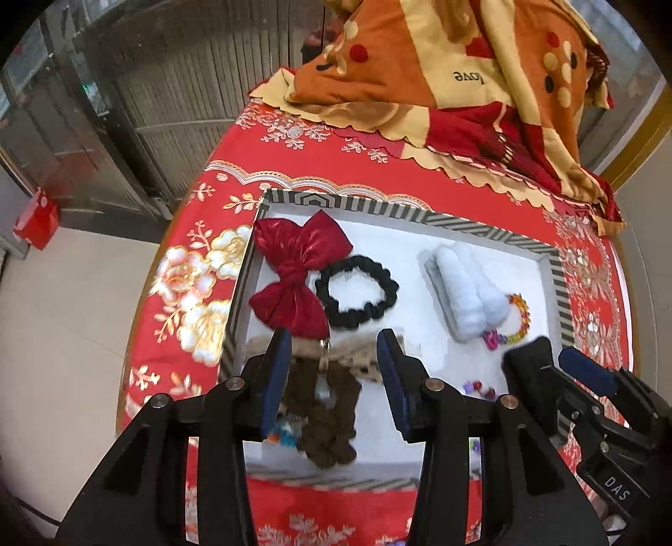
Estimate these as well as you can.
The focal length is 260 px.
est. distance the surface at column 363, row 101 to the surface at column 308, row 235 ... 9.4 inches
viewer distance to the surface at column 240, row 281 ... 7.3 inches
Distance (the surface at column 240, row 281, the surface at column 404, row 279) ... 5.5 inches
shallower of the surface at column 308, row 235 and the surface at column 360, row 385 ... The surface at column 360, row 385
depth of the surface at column 363, row 101 ... 11.9 inches
more distant: the surface at column 404, row 279 or the surface at column 395, row 479 ... The surface at column 404, row 279
lens-to-surface at column 167, row 373 distance ... 7.0 inches
the surface at column 360, row 385 distance from the surface at column 167, row 373 ... 6.4 inches
